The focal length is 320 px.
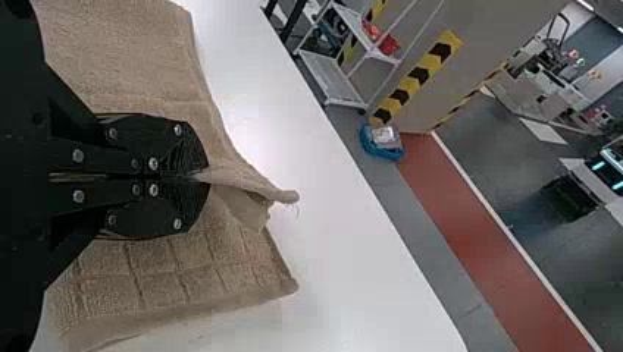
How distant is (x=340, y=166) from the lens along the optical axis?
43.7cm

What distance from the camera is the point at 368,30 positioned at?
2.070m

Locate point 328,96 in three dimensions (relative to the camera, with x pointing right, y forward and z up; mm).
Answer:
(82, 2152, 531)

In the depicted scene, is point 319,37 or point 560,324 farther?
point 319,37

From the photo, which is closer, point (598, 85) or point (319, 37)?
point (319, 37)

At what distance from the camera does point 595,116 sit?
934.4cm

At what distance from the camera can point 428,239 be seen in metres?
1.877

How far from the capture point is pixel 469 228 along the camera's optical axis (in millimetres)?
2205

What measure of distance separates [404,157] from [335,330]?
220.8 centimetres

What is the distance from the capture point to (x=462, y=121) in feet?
12.074

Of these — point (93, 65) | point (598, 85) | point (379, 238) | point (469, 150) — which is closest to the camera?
point (93, 65)

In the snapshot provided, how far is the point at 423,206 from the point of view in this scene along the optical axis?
82.21 inches

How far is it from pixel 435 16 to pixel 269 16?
1.248 metres

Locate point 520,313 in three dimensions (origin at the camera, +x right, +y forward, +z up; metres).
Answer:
(1.223, 1.889, -0.830)

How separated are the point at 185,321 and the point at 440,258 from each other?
1824 millimetres

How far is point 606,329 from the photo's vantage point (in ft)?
7.500

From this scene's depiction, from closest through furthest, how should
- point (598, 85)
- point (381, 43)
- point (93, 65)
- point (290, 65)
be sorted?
1. point (93, 65)
2. point (290, 65)
3. point (381, 43)
4. point (598, 85)

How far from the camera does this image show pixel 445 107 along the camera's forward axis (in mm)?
2575

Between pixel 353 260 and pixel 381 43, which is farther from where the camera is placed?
pixel 381 43

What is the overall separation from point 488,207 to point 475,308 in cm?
111.9

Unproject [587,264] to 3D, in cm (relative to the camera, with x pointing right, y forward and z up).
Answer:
(246.8, 288.3, -82.3)

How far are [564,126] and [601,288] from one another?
648.1cm

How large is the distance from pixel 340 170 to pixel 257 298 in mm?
219
